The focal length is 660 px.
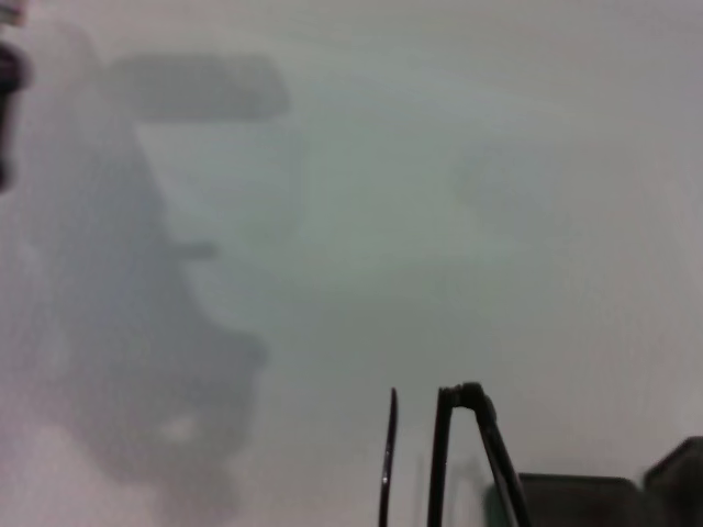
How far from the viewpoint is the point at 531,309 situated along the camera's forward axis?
1.027ft

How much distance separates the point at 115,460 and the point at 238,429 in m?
0.044

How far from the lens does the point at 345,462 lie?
258mm

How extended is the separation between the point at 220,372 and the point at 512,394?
125mm

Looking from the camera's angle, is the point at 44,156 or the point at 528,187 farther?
the point at 528,187

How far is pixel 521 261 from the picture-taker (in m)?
0.324

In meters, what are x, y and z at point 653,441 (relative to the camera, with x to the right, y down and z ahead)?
(0.129, 0.078, 0.294)

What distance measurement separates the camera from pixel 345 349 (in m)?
0.280

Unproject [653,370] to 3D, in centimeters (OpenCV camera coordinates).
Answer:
(13.7, 4.9, 31.3)

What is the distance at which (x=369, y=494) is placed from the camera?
0.254m

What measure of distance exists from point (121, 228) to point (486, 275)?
16.5cm

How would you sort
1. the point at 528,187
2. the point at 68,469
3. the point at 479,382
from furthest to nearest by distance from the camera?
1. the point at 528,187
2. the point at 479,382
3. the point at 68,469

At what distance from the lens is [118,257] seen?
0.274 metres

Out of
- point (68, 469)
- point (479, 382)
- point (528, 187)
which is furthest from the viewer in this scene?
point (528, 187)

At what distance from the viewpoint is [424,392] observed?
280 millimetres

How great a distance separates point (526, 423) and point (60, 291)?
0.647ft

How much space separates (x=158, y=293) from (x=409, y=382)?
0.359 ft

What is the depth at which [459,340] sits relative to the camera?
296 mm

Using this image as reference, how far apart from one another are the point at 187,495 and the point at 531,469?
13.6 cm

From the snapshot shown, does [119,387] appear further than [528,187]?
No

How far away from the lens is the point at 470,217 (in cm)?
33.0

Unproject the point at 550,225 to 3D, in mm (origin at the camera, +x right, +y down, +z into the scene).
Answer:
(98, -20, 340)
